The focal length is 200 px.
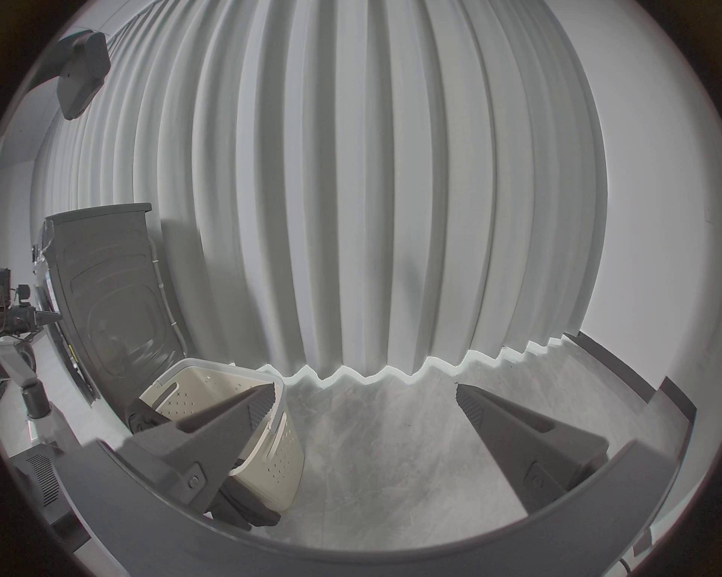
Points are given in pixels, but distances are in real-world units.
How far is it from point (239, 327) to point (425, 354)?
0.849 metres

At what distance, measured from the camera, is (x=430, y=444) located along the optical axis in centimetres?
53.4

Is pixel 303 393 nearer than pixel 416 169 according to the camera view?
No

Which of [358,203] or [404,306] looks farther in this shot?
[404,306]

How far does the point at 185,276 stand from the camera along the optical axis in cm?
66.2

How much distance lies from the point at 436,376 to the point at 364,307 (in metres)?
0.503

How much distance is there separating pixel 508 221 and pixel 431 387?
0.795 metres

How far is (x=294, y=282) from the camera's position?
75.3 centimetres

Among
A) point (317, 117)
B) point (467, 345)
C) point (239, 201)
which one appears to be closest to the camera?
point (317, 117)

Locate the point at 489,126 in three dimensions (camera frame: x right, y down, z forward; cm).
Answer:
(46.4, -59.3, 50.4)

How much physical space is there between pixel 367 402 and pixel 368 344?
244 mm

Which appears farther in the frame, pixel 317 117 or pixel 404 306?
pixel 404 306

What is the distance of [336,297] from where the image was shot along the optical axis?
0.764m

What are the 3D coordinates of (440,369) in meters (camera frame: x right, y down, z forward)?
(0.389, 0.402, 0.891)

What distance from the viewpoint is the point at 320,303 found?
715 millimetres

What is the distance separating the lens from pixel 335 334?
80.6 centimetres

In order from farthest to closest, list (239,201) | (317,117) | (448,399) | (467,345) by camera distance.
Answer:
1. (467,345)
2. (448,399)
3. (239,201)
4. (317,117)

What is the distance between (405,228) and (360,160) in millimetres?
280

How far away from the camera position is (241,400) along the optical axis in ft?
0.253

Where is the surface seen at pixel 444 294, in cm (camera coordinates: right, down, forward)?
(35.5, 2.6, 80.1)

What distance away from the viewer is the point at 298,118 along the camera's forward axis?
50.2 cm

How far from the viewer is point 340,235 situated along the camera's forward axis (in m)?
0.699

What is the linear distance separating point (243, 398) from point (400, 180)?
72.9 centimetres
